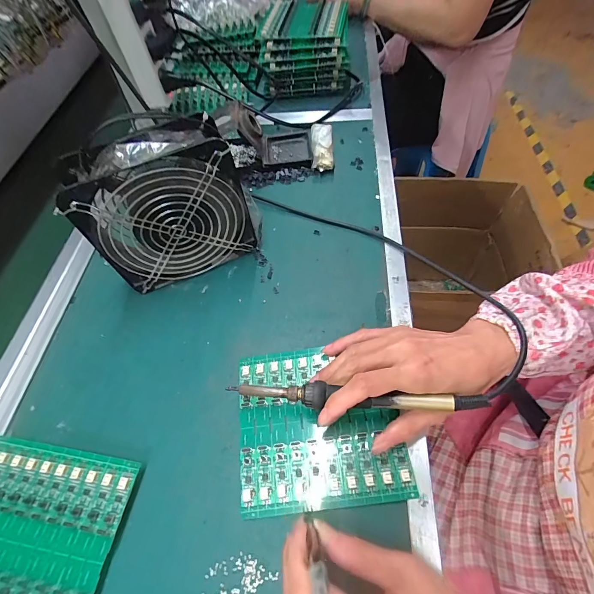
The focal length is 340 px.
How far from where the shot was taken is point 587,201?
4.739ft

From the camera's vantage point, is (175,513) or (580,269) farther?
(580,269)

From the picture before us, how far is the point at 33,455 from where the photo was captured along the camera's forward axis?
0.29 metres

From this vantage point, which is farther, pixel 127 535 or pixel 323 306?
pixel 323 306

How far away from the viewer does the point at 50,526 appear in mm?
262

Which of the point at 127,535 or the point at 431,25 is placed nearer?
the point at 127,535

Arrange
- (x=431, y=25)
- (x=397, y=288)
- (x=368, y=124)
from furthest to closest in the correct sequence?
(x=431, y=25), (x=368, y=124), (x=397, y=288)

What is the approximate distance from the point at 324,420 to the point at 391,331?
100mm

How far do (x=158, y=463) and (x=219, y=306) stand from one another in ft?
0.53

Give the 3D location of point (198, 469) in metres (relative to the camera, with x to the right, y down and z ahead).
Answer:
(-0.084, 0.148, 0.286)

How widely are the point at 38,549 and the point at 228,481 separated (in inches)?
5.72

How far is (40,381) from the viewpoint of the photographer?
351 mm

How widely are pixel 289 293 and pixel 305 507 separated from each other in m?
0.20

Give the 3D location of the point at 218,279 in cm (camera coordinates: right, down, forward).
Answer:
(-9.2, -2.1, 39.3)

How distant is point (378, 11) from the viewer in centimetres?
67.6

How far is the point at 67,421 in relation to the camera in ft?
1.05

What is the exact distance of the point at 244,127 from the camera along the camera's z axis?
43.4cm

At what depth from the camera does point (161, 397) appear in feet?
1.06

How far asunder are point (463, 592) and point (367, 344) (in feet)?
0.90

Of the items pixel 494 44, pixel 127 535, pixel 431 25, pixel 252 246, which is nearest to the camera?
pixel 127 535

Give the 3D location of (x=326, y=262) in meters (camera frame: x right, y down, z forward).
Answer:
(0.035, -0.040, 0.392)

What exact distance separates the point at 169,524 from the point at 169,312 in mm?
199

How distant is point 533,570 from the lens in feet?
0.96
